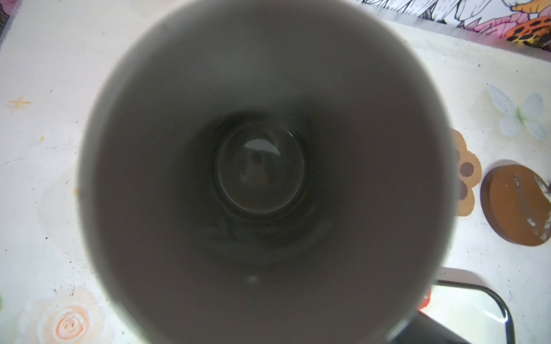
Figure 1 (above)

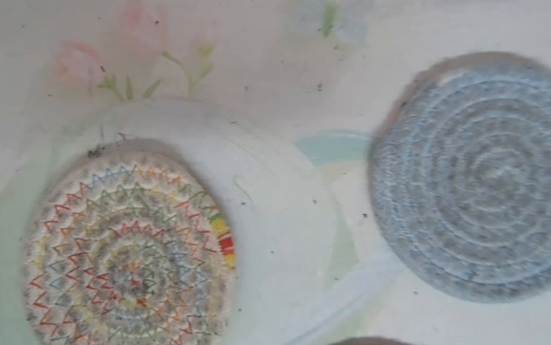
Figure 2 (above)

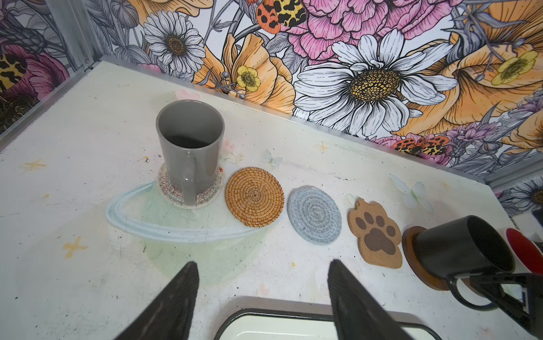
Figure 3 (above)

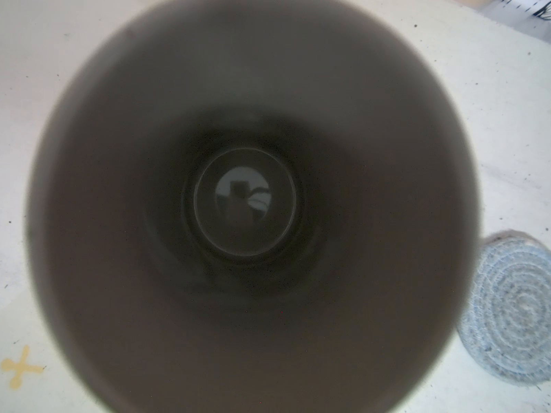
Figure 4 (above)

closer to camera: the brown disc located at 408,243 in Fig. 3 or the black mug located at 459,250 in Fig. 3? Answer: black mug
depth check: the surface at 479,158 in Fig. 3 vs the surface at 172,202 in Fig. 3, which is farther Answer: surface at 479,158 in Fig. 3
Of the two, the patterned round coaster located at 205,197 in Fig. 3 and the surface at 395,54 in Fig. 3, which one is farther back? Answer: surface at 395,54 in Fig. 3
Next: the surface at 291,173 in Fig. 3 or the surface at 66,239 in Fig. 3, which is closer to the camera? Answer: surface at 66,239 in Fig. 3
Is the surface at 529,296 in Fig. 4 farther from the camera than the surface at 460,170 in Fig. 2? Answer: yes
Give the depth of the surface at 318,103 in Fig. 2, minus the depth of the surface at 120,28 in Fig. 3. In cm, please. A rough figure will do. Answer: -22
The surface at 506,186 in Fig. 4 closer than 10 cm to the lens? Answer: no
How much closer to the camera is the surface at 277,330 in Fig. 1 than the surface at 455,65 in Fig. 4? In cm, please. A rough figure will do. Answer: 15
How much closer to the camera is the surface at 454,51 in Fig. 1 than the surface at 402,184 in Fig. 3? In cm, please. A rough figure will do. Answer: 15
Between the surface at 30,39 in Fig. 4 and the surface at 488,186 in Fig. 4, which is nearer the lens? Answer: surface at 30,39 in Fig. 4
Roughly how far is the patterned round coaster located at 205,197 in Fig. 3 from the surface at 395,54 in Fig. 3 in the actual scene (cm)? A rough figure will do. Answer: 45
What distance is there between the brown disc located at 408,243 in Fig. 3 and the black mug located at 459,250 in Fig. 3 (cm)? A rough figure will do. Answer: 8
